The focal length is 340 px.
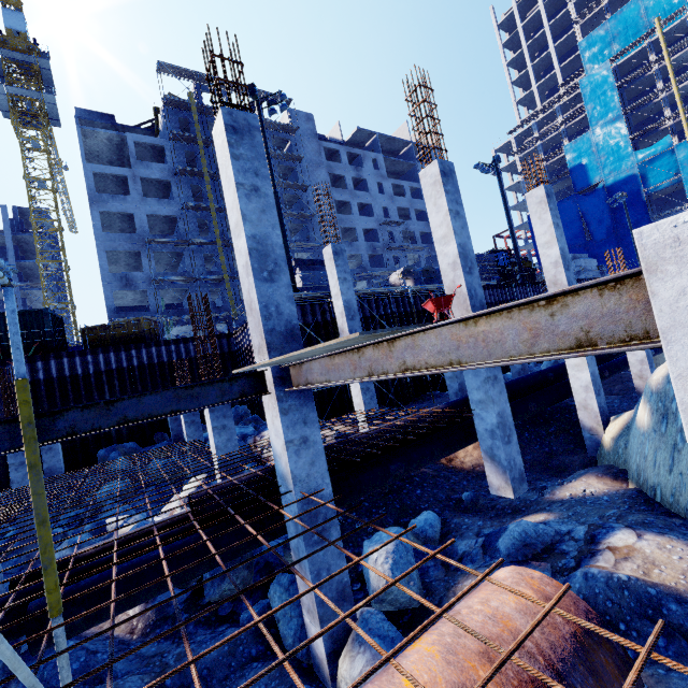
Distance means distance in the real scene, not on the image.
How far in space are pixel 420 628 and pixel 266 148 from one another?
1984cm

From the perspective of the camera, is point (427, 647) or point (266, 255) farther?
point (266, 255)

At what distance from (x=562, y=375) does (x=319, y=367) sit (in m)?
13.6

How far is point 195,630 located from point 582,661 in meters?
6.48

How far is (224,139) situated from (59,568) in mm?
8094

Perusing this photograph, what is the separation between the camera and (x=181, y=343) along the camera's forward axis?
67.6ft

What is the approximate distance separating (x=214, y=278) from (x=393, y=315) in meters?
25.2

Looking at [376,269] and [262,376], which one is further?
[376,269]

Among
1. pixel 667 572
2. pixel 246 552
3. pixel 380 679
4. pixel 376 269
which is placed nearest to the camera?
pixel 380 679

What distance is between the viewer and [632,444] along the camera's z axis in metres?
8.69

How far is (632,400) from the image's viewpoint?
44.8ft

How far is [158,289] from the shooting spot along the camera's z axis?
115ft

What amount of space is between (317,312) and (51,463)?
1332 cm

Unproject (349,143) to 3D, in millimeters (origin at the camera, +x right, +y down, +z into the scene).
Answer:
(985, -33384, 57281)

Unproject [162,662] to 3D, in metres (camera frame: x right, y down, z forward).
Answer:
(-2.94, 5.17, 5.58)

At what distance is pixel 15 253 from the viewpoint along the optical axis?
50969 mm

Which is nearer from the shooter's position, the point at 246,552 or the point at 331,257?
the point at 246,552

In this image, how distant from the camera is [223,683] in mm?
5246

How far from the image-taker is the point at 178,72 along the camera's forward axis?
38781mm

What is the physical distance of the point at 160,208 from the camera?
3625 centimetres

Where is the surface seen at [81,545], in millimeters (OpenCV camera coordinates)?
(-7360, 5644, 9633)

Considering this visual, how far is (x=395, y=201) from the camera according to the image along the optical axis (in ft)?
182

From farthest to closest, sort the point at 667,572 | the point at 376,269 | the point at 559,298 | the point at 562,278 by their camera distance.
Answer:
the point at 376,269, the point at 562,278, the point at 667,572, the point at 559,298
